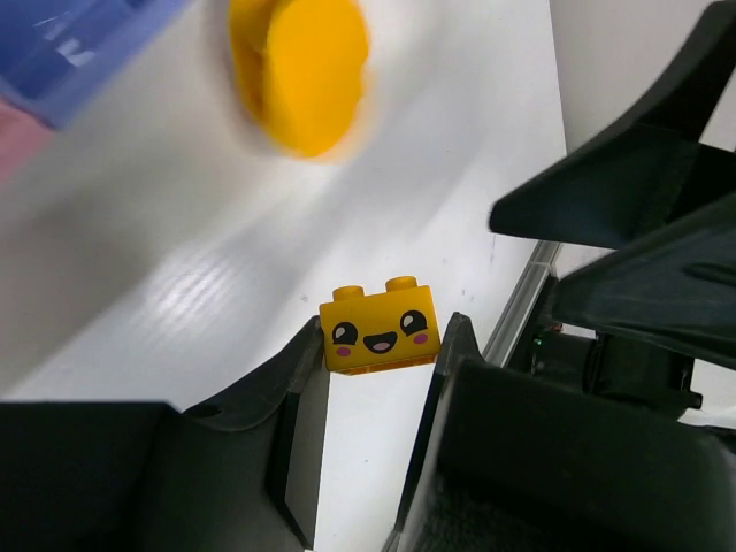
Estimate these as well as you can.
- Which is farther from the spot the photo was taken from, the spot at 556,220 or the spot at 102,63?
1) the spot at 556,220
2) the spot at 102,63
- 1) the spot at 556,220
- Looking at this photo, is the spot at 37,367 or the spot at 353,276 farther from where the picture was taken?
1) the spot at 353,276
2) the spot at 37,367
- 1) the spot at 353,276
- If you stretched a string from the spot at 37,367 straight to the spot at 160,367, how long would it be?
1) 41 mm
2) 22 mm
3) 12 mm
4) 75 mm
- 1) 41 mm
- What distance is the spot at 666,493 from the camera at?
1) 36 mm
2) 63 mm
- 1) 36 mm
